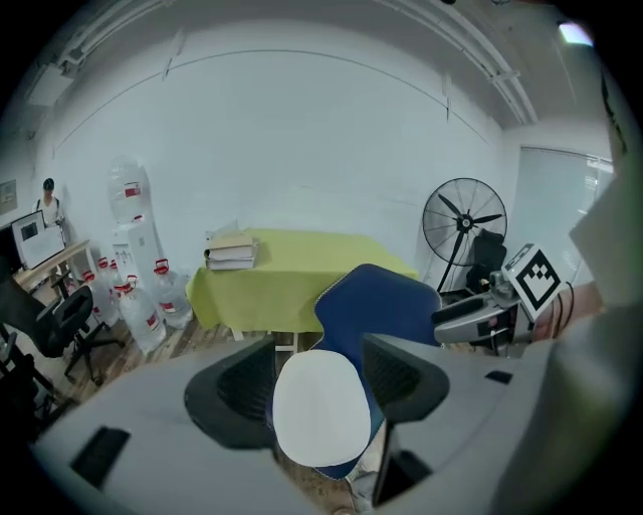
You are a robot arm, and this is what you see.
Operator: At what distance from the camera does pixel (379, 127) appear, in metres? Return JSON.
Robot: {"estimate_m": 0.972}
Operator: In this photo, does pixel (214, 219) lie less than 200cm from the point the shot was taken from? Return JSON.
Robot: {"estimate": true}
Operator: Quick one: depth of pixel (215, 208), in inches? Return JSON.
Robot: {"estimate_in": 40.5}
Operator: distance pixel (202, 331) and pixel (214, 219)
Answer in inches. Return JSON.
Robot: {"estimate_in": 38.8}
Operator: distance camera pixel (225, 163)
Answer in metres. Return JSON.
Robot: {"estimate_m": 0.914}
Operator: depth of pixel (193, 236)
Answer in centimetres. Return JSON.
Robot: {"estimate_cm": 107.6}
